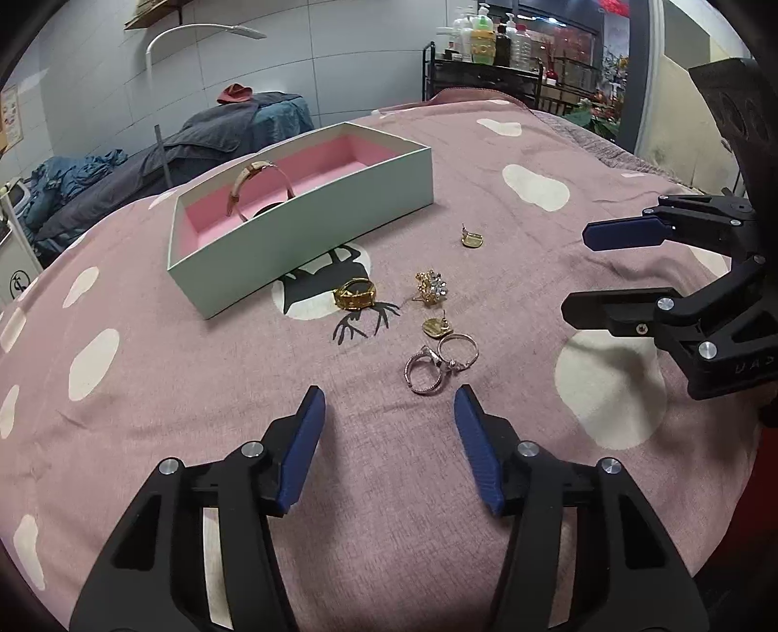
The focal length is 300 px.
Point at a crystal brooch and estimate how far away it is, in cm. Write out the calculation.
Pixel: (432, 287)
Edge pixels: (417, 290), (446, 284)
Size in the image = √((446 − 417)² + (290 − 284)²) = 30 px
True size ≈ 1.7 cm
Depth = focal length × true size ÷ size in the image = 300 × 1.7 ÷ 30 = 17.0 cm
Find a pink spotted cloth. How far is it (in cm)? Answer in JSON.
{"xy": [146, 399], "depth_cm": 12.6}
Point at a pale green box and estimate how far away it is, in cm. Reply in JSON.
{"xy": [311, 234], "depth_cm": 18.7}
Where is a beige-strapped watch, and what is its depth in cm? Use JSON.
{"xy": [253, 187], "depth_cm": 26.8}
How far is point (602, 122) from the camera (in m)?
1.487
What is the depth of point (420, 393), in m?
0.125
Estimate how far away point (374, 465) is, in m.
0.105
